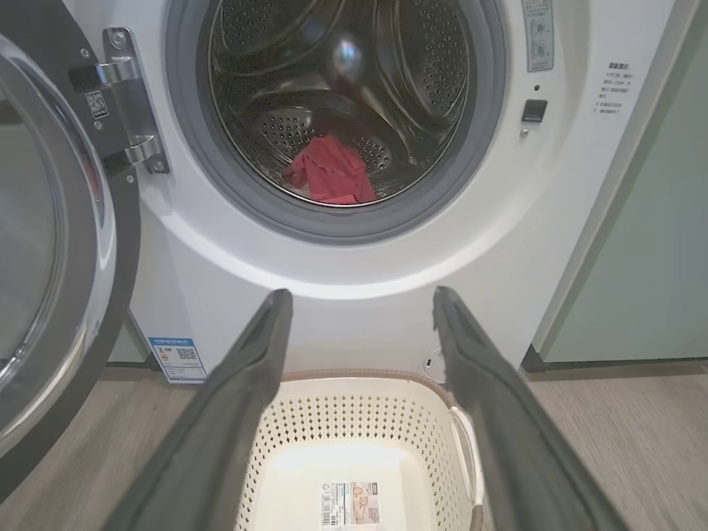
Query: Please report the distance between the lens and the cream basket at column 352, row 436. Measure in millimeters. No need to be exact.
Result: About 568 mm
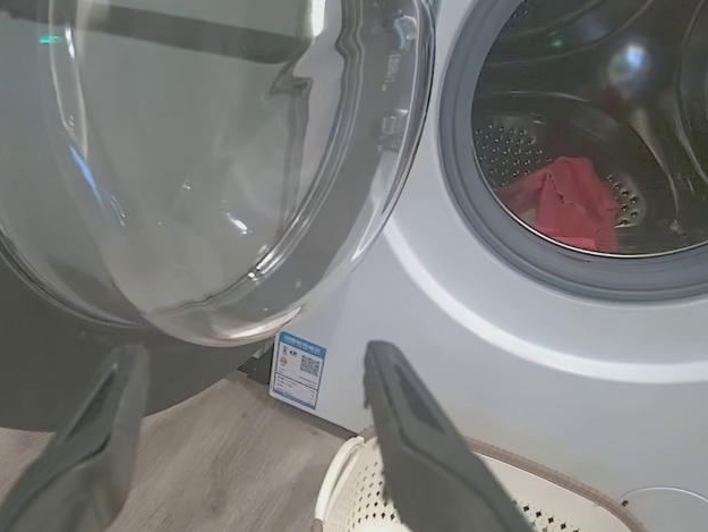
Query: Please report the distance between the lens and the spot at column 173, row 523. Measure in millimeters. No need to be exact.
Result: About 621 mm
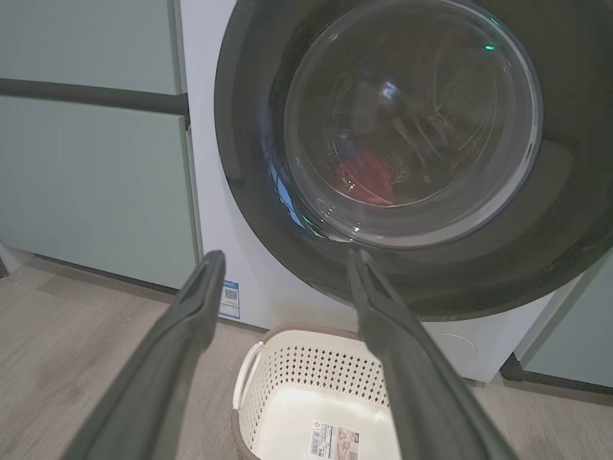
Query: Please report the distance between the lens and the washing machine at column 205, row 160. Measure in millimeters. No need to be exact.
Result: About 493 mm
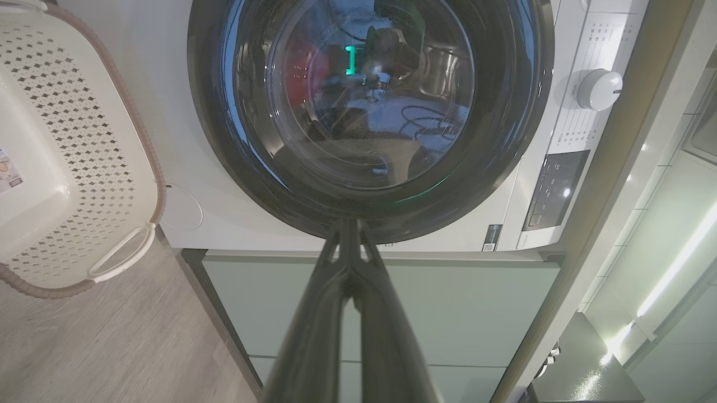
Query: Please report the distance between the lens and the door at column 369, row 112. Measure in millimeters. No need to be exact.
Result: About 432 mm
